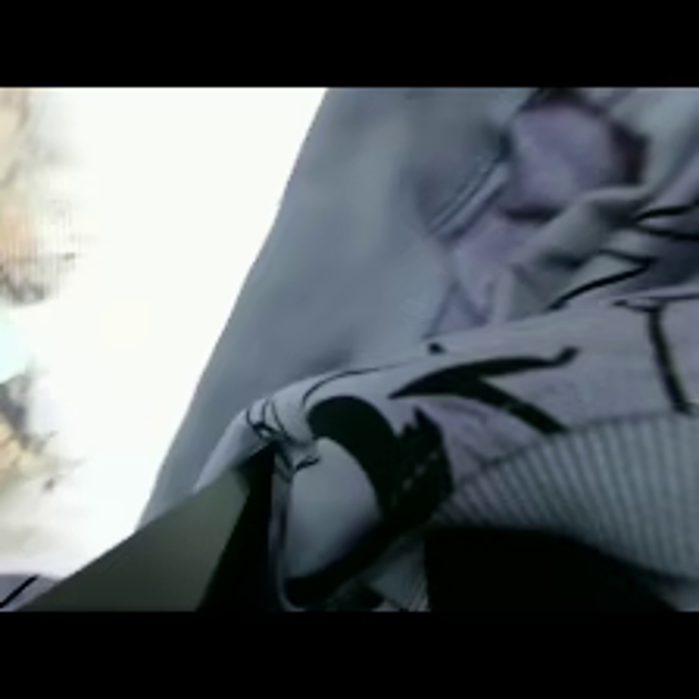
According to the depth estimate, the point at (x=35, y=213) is 239 mm from the camera.
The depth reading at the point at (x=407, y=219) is 227 mm.
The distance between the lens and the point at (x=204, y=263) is 238 mm.
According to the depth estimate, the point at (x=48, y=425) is 255 mm from the camera.
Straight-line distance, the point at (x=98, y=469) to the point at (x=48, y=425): 22 mm.
